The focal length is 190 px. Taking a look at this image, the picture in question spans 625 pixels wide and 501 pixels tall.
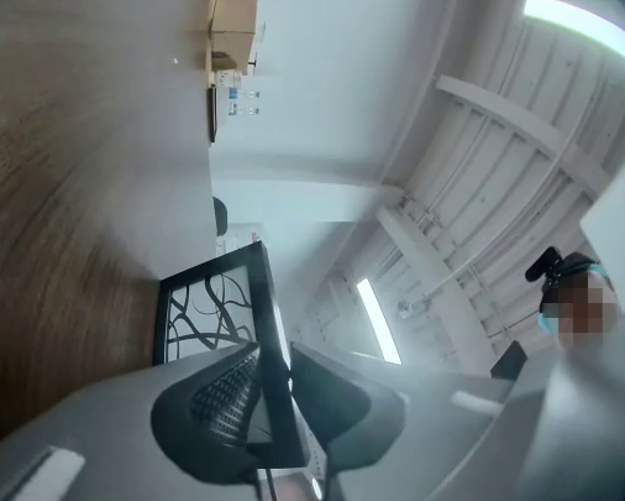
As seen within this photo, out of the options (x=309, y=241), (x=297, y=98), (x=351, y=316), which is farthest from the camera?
(x=351, y=316)

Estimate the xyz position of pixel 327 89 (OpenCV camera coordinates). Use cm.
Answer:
(16.4, -125.3, 122.1)

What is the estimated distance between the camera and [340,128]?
59.16 inches

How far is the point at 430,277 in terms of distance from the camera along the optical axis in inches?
61.96

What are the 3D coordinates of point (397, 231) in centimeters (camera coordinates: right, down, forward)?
(90.7, -19.9, 195.6)

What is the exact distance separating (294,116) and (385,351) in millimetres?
2296

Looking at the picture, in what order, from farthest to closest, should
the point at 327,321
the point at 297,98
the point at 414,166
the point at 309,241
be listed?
the point at 327,321
the point at 309,241
the point at 414,166
the point at 297,98

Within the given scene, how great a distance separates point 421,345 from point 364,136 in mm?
2318

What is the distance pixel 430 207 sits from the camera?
190.1cm

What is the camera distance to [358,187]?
1860mm

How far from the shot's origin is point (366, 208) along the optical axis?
6.991 ft

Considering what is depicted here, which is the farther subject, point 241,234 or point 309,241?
point 309,241

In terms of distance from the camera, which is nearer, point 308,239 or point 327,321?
point 308,239

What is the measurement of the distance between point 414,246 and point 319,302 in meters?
2.778

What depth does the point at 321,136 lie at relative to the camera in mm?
1522

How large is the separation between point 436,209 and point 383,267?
3.343 feet

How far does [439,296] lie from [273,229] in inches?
71.93

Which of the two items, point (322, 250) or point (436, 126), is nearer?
point (436, 126)

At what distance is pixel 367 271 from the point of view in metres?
2.827

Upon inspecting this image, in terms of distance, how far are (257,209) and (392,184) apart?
5.174 feet

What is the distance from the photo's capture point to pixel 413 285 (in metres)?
2.115

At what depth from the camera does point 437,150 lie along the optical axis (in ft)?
5.733

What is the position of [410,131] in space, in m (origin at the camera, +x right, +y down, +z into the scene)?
(1.029, -1.194, 1.664)
